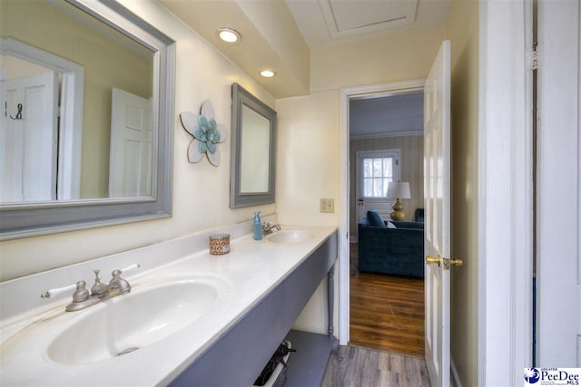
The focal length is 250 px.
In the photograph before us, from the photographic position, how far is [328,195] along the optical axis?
2033 mm

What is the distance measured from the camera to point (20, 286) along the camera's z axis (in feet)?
2.03

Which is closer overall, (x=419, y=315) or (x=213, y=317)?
(x=213, y=317)

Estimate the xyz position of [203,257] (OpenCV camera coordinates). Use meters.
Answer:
(-0.40, 0.29, 1.14)

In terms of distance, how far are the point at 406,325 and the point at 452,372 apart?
2.39 ft

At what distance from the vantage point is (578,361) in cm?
82

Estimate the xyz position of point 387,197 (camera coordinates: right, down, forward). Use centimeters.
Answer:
(199, 7, 513)

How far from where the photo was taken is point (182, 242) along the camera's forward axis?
1114 millimetres

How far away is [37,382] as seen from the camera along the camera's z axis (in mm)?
401

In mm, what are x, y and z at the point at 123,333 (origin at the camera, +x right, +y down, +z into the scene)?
(-484, 404, 720)

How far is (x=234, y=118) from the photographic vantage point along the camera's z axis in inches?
59.9

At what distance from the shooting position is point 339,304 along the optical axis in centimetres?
200

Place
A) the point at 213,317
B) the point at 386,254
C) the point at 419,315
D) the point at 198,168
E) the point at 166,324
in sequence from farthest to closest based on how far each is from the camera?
the point at 386,254, the point at 419,315, the point at 198,168, the point at 166,324, the point at 213,317

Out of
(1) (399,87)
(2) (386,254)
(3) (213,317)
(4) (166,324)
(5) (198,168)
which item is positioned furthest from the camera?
(2) (386,254)

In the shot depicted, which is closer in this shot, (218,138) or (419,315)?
(218,138)

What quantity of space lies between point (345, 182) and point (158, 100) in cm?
139

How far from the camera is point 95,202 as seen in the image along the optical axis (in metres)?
0.81

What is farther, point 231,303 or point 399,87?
point 399,87

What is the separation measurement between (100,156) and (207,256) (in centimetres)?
59

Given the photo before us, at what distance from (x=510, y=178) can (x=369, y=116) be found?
3.60 meters

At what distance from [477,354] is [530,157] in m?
0.89

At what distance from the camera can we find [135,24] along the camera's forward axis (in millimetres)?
941

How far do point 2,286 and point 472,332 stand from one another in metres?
1.72
